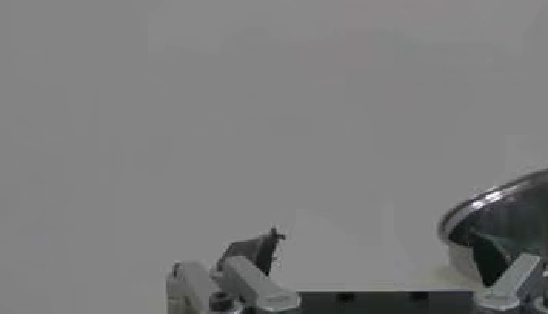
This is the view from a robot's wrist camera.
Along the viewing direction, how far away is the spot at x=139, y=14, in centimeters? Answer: 60
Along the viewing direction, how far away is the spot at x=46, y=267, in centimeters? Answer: 62
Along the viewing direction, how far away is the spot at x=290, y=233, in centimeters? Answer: 63
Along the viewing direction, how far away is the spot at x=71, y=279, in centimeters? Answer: 62
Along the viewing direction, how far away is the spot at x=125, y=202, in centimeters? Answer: 62
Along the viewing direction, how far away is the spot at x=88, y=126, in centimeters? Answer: 61
